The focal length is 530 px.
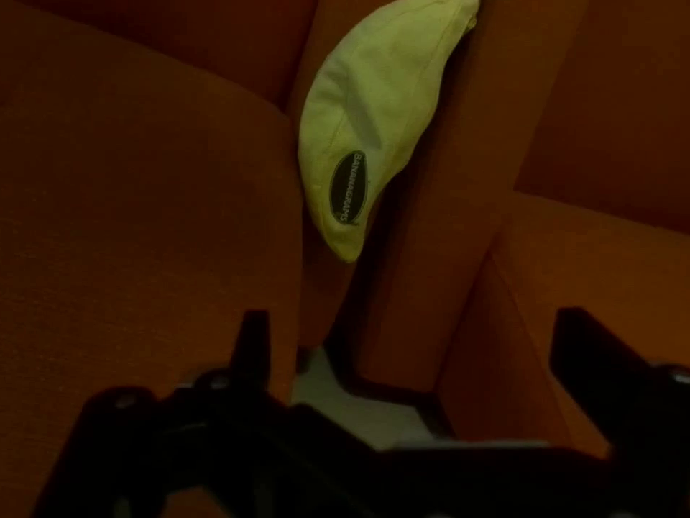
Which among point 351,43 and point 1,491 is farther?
point 351,43

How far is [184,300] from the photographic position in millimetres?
257

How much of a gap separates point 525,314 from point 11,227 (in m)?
0.346

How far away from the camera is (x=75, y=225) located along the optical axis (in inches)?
9.95

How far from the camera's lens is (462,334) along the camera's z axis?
491 mm

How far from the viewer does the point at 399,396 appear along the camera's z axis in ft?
1.844

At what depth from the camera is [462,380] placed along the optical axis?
1.562 ft

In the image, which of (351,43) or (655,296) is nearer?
(351,43)

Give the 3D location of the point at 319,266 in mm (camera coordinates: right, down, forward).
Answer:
(-22, 7, 454)

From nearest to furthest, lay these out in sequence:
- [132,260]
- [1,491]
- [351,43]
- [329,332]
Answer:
[1,491]
[132,260]
[351,43]
[329,332]

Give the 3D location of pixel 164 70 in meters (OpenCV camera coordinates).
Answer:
(-0.143, -0.149, 0.411)

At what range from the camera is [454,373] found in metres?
0.494

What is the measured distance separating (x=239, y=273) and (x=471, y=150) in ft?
0.798

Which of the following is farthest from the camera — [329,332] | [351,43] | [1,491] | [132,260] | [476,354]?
[329,332]

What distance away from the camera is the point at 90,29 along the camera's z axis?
0.453 m

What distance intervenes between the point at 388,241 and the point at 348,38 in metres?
0.186

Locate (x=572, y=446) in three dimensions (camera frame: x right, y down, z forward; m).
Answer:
(0.137, 0.113, 0.326)

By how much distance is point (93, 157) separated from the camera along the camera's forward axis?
28.9 centimetres

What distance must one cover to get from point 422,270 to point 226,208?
0.221 metres

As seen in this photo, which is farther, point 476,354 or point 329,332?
point 329,332

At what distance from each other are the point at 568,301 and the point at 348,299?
19.8cm

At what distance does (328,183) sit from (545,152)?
1.158ft

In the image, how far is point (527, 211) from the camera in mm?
538
